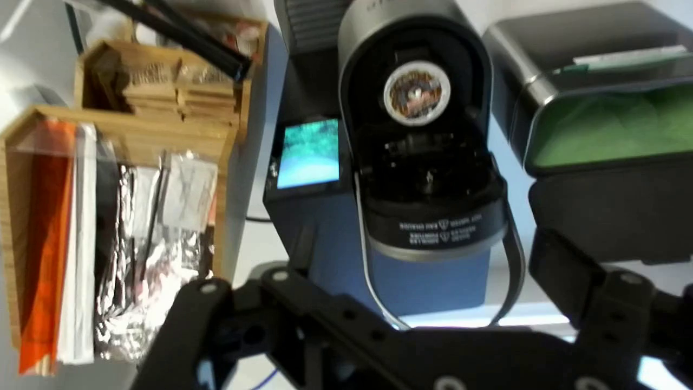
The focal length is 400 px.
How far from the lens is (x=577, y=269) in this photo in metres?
0.13

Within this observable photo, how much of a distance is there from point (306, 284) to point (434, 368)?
0.05 meters

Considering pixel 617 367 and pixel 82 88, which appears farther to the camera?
pixel 82 88

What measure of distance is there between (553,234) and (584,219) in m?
0.35

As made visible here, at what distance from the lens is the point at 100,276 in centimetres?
35.1

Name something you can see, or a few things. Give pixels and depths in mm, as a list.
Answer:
- pod (416, 93): 299 mm

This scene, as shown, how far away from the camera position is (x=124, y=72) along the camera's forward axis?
0.42 metres

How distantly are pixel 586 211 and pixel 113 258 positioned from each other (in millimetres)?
486

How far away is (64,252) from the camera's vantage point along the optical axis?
33.8cm

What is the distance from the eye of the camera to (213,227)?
35.5 centimetres

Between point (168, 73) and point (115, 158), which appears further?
point (168, 73)

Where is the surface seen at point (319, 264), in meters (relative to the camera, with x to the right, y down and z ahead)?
(-0.031, 0.069, 0.403)

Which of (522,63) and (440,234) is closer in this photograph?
(440,234)

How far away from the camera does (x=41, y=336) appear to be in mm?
337

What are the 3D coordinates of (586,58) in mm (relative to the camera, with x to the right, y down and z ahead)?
(264, -154, 444)

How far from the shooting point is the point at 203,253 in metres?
0.36

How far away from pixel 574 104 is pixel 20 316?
2.126 ft

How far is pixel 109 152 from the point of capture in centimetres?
34.1
